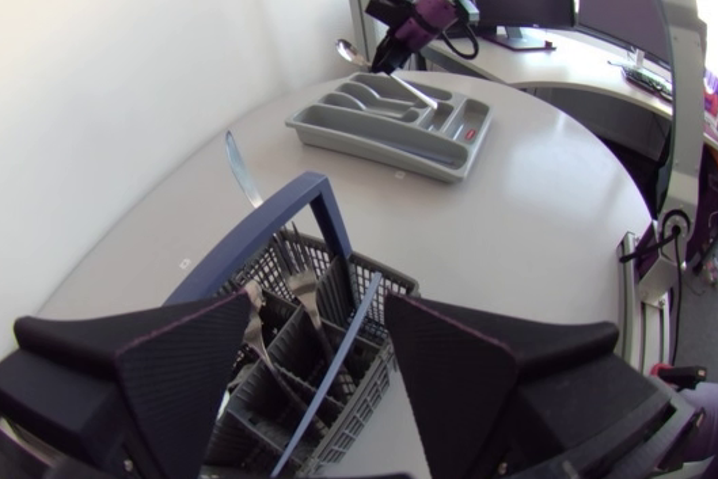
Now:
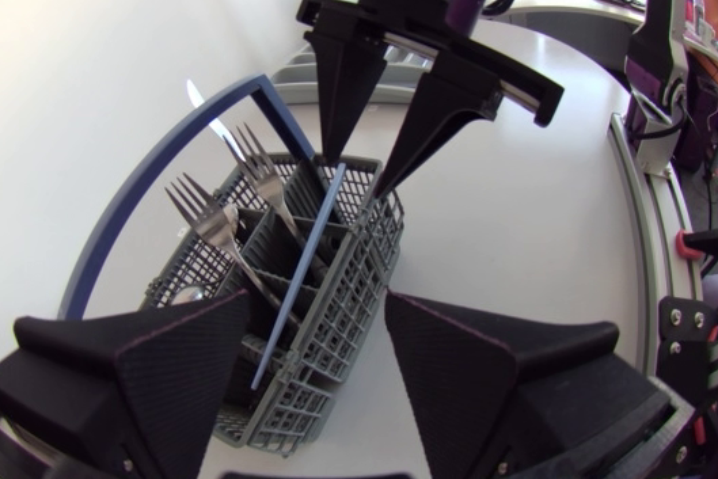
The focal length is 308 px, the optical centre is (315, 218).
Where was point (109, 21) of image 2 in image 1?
[143, 11]
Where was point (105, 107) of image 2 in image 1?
[122, 105]
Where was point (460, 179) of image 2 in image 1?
[474, 278]
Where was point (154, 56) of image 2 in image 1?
[182, 59]
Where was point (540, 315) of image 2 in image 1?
hidden
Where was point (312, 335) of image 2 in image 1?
[331, 445]
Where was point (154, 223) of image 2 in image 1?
[155, 242]
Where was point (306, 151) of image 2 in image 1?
[345, 252]
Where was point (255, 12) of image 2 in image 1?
[293, 31]
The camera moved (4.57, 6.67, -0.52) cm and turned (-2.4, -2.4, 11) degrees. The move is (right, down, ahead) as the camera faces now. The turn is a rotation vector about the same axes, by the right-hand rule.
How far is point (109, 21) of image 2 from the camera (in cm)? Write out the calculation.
In image 1: (143, 11)
Lens distortion: too large to triangulate
Depth by eye ≈ 47.9 cm
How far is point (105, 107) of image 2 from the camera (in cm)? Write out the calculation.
In image 1: (122, 105)
Lens distortion: too large to triangulate
Depth by eye ≈ 53.9 cm
